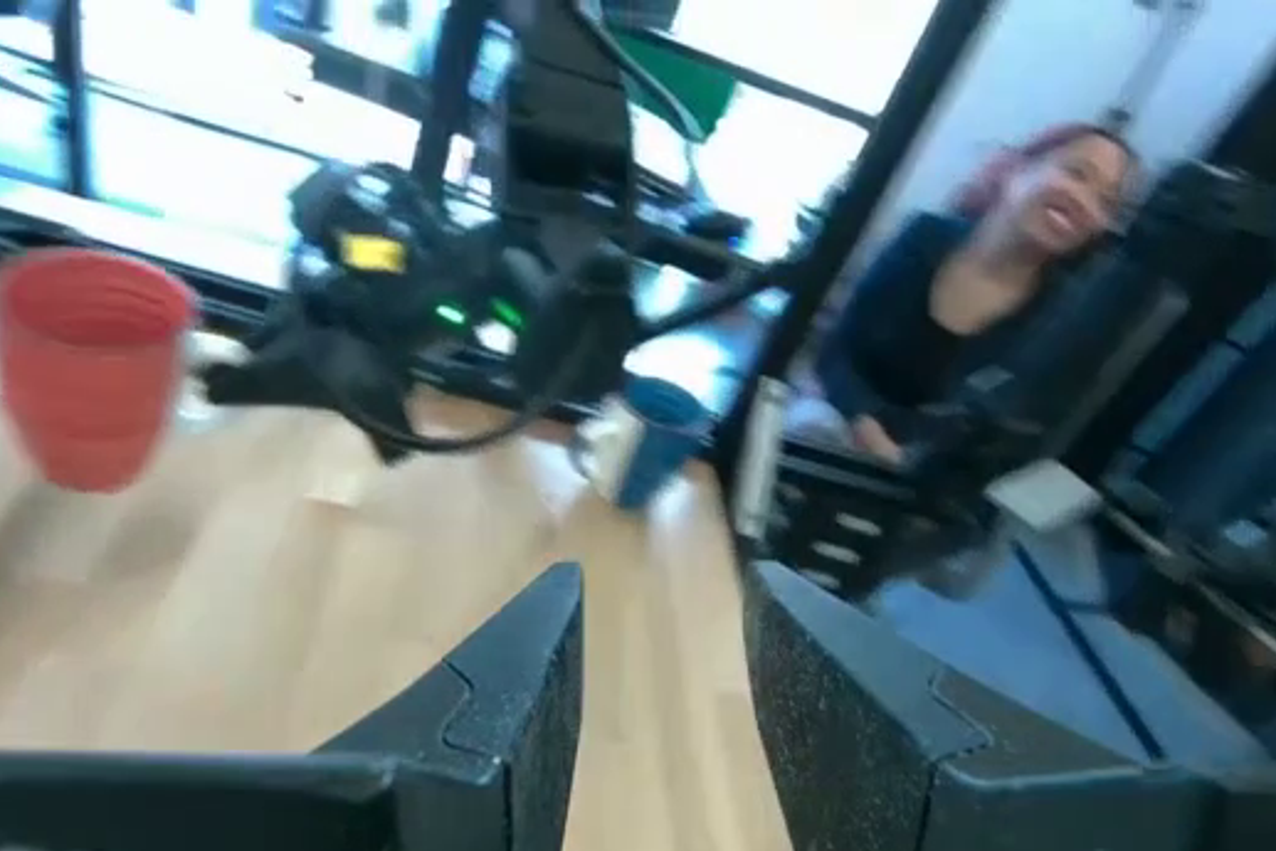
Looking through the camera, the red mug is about 40.9 centimetres away.
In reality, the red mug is 10.4 centimetres wide.
